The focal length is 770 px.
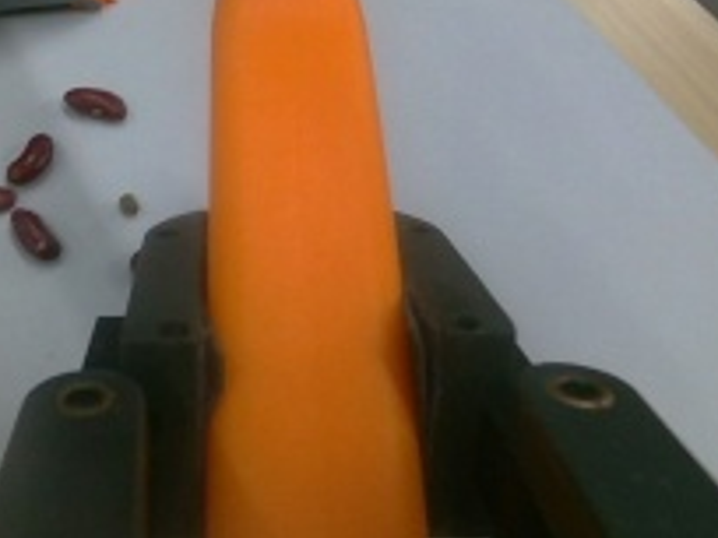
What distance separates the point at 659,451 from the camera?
2.64 inches

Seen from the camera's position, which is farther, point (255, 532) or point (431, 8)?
point (431, 8)

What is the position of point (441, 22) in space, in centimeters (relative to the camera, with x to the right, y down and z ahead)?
(2.8, -8.7, 27.3)

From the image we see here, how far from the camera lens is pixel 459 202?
0.755 feet

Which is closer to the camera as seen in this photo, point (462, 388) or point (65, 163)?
point (462, 388)

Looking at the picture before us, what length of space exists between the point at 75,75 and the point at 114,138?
2.5cm

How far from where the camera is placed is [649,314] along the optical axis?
0.231 meters

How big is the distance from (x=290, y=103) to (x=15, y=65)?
156mm

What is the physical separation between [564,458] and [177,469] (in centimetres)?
3.6

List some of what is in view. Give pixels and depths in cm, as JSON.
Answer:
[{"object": "orange handle", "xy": [304, 247], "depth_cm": 8.0}]

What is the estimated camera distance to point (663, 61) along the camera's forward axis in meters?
0.334

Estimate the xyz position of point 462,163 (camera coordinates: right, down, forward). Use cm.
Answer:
(3.0, -3.2, 23.9)

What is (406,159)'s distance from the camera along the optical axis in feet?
0.764

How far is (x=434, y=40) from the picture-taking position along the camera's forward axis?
267 millimetres

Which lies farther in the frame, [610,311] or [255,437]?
[610,311]

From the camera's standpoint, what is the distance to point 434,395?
0.261 feet

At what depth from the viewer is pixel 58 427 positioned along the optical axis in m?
0.064
